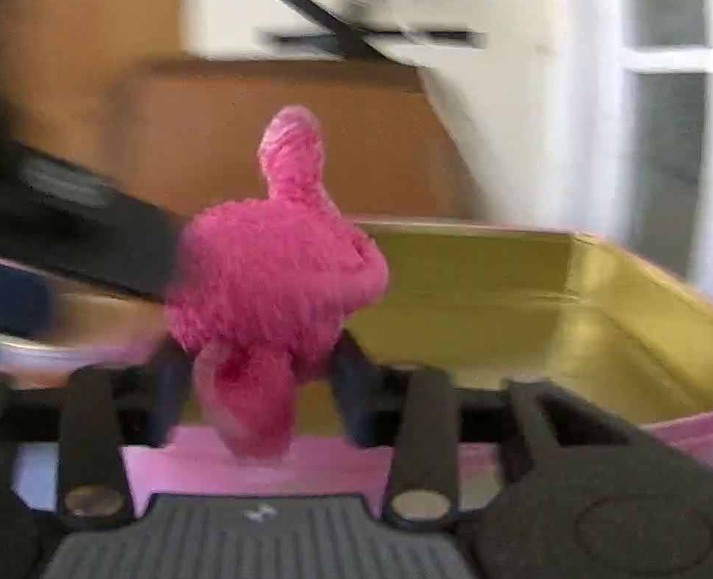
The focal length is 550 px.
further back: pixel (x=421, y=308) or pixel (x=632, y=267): Pixel (x=421, y=308)
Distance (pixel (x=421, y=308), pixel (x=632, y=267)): 7.0 inches
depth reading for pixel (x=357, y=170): 20.5 inches
